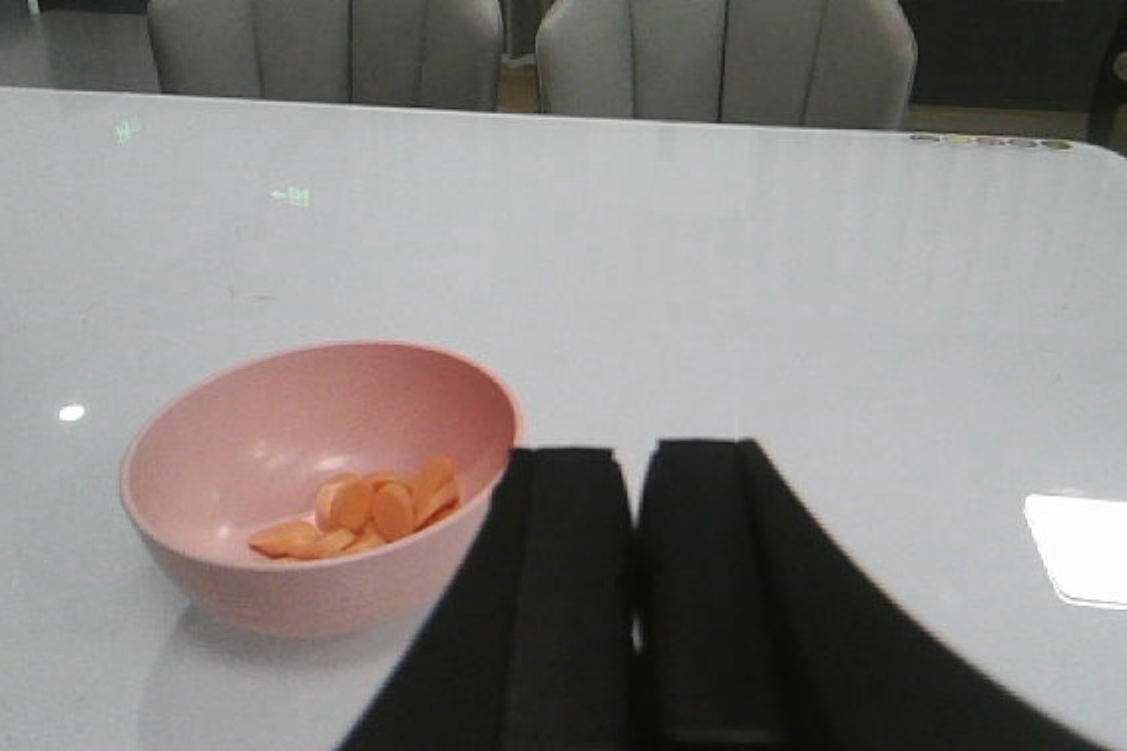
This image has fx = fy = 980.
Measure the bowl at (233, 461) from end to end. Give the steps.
Physical span ≈ 13.1 cm
Opposite edges: (144, 543), (520, 431)
Span in the image = √((520 − 144)² + (543 − 431)²) = 392 px
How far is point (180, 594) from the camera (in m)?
0.355
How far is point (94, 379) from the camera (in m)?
0.483
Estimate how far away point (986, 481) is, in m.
0.430
